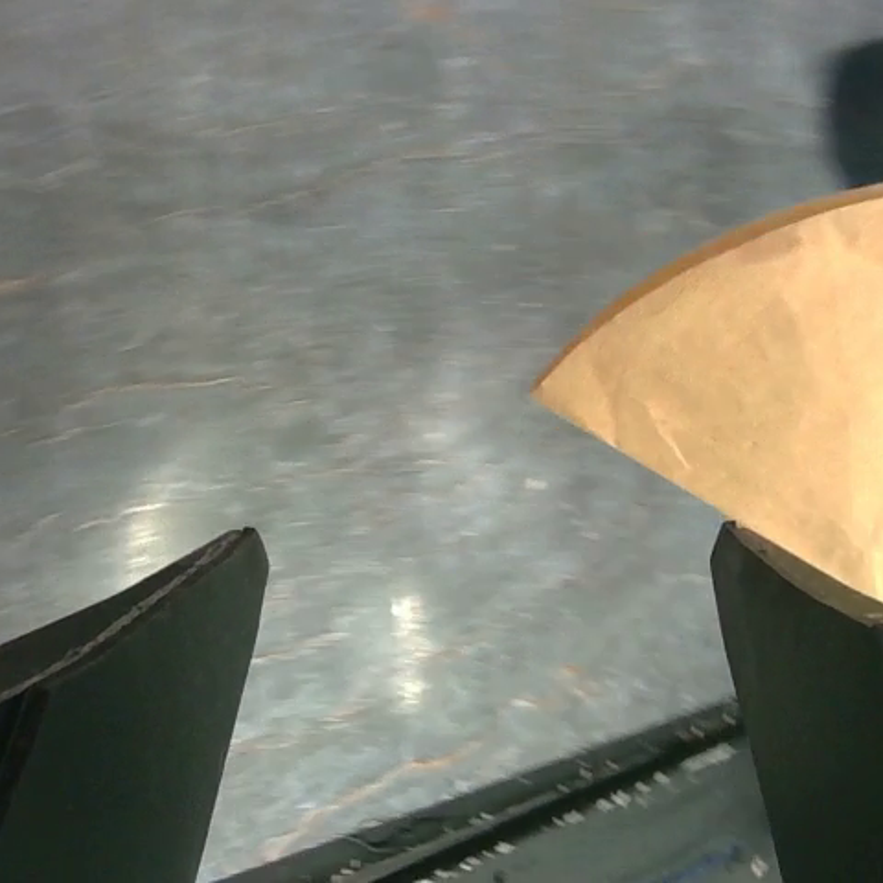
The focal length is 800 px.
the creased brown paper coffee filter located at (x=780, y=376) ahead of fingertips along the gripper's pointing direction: 3.6 cm
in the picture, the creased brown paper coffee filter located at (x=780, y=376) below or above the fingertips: above
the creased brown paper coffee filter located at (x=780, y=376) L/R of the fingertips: right
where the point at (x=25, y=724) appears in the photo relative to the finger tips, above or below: below
